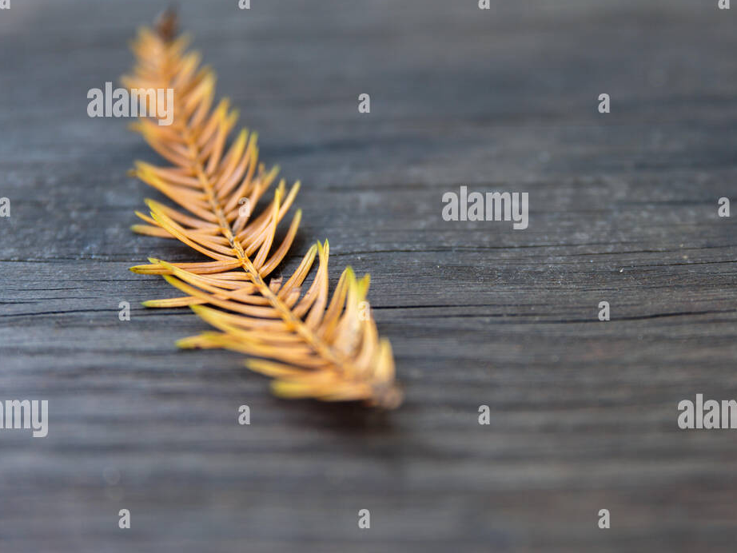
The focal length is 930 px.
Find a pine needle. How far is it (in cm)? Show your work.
Position in the image: (245, 244)
Endpoints: (133, 44), (342, 399)
Span in pixels = sqrt((342 - 133)^2 + (399 - 44)^2) = 412 px
Real span: about 6.5 cm
Distance from the camera = focal length * real span / span in pixels = 930 * 6.5 / 412 = 14.7 cm
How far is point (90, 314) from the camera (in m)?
0.145
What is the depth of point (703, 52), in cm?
19.9
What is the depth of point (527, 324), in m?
0.143
